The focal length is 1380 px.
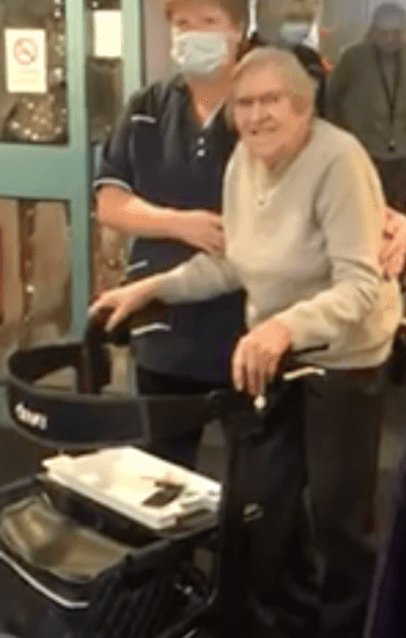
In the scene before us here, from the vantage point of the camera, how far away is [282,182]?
244 centimetres

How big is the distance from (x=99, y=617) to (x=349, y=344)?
64 cm

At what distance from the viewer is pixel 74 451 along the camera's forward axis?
2.37m

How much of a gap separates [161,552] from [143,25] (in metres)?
2.43

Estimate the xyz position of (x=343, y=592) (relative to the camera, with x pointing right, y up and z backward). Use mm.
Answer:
(262, -510, -2576)

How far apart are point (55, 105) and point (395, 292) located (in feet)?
7.40

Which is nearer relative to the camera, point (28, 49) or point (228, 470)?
point (228, 470)

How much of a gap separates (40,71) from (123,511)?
7.79ft

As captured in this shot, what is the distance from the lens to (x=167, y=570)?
246 cm

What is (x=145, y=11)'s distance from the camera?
4546 mm

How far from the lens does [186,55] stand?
270 cm

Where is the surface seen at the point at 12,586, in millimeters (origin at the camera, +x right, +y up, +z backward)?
(-342, -480, -2500)

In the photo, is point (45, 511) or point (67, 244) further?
point (67, 244)

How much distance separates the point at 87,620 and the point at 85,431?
368mm

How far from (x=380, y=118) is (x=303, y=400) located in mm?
4167

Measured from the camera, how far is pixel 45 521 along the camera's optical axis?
8.53ft

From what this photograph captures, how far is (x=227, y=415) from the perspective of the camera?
2.36 meters

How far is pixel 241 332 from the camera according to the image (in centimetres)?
270

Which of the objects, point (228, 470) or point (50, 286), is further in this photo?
point (50, 286)

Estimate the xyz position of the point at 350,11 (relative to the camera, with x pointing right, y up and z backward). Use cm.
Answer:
(123, 257, -1148)

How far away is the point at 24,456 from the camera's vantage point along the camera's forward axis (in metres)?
4.47
